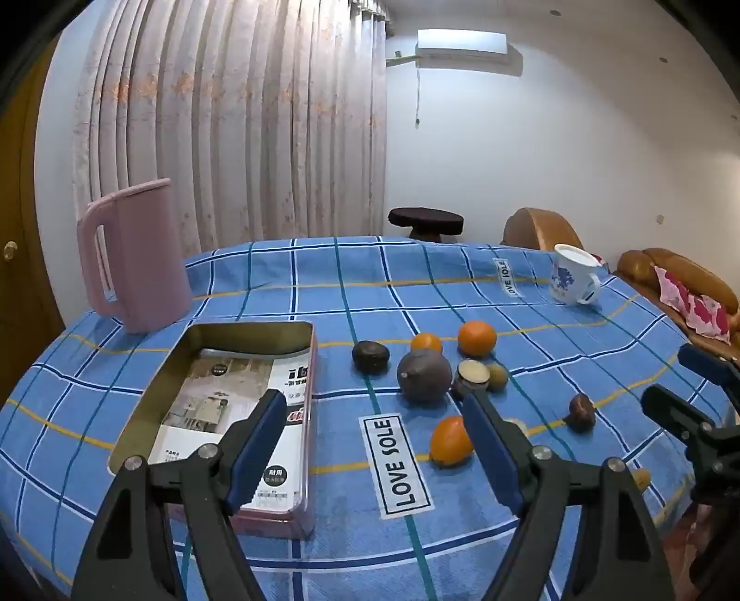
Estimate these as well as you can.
Which way, left or right in the camera view, would the pink jug need to slide to close the horizontal gap with the big purple fruit at x=423, y=376?
A: right
B: left
A: right
If the dark red fruit at x=581, y=411 were spun around to face directly toward the pink jug, which side of the picture would it be facing, right or left?
A: left
B: right
A: left
Would light from a torch held at the big purple fruit at x=423, y=376 have to travel right or left across the picture to reach the dark red fruit at x=581, y=411?
A: left
B: right
B: right
If this photo were flipped upside down, would the dark round fruit at x=370, y=356 appear below the pink jug?
A: no
B: yes
A: no
If this photo were flipped upside down, would the pink jug appear above the dark red fruit at x=581, y=411?
A: yes
B: no
B: no
